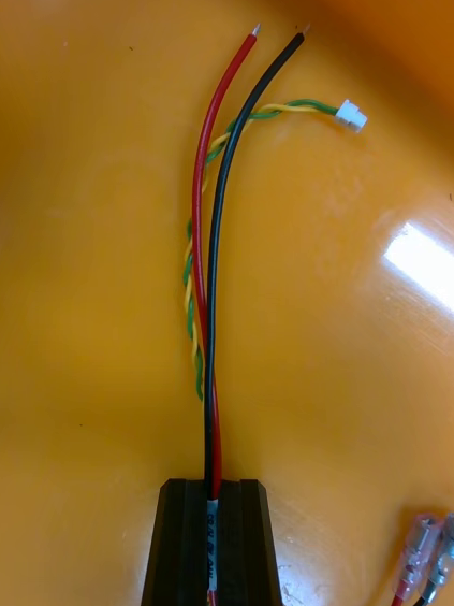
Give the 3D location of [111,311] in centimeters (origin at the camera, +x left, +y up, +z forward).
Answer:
(2.6, -0.2, 9.3)

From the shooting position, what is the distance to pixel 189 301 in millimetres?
94

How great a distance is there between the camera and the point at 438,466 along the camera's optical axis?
10.7 cm

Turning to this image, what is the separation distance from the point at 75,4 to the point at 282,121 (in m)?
0.047

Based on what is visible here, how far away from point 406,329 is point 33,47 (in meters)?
0.099

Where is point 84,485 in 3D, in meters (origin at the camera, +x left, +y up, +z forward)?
(0.034, -0.044, 0.103)

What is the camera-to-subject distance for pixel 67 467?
0.332 feet

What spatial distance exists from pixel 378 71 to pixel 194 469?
0.097m

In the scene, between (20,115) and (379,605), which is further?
(379,605)

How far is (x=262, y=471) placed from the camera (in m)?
0.104

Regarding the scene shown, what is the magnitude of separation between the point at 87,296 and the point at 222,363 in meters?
0.034

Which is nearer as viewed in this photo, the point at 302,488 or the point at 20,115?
the point at 20,115

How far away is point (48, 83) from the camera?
0.268 feet

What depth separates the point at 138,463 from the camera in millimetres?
102

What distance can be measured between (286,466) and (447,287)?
56 mm

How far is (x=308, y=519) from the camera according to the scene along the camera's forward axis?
0.355ft

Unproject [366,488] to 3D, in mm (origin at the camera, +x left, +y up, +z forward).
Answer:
(-34, -46, 107)

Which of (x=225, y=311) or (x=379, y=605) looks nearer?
(x=225, y=311)

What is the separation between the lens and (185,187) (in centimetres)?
8.8

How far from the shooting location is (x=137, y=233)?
9.0 centimetres
